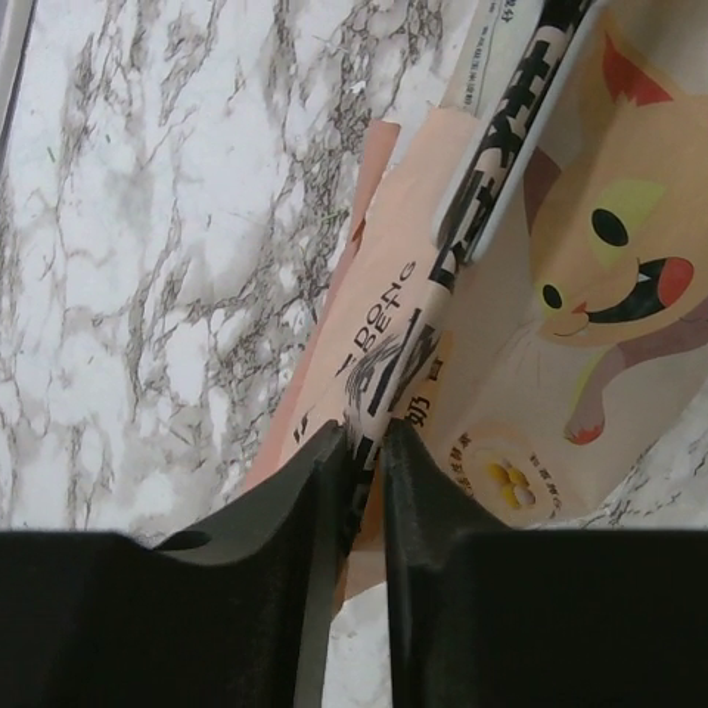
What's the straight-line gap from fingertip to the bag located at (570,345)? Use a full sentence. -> The Euclidean distance from the gripper fingertips to the bag is 70 millimetres.
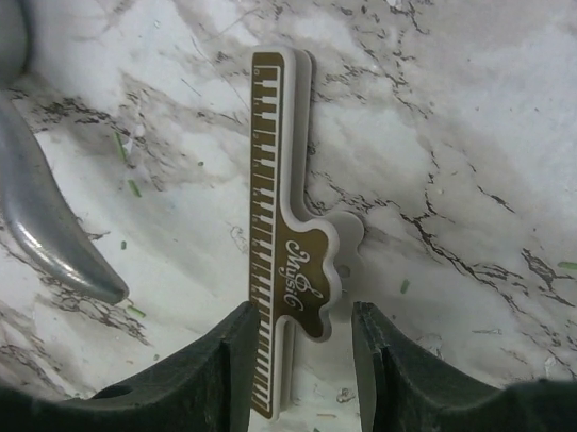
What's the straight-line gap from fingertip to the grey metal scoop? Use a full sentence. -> The Euclidean distance from the gripper fingertips to the grey metal scoop is 96 millimetres.
